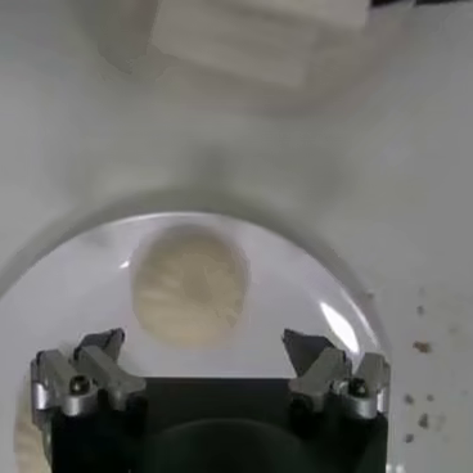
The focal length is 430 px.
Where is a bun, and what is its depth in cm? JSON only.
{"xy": [189, 283], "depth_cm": 28.3}
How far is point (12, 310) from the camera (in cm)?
29.2
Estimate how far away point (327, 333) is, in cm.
32.0
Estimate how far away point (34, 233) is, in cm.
32.2
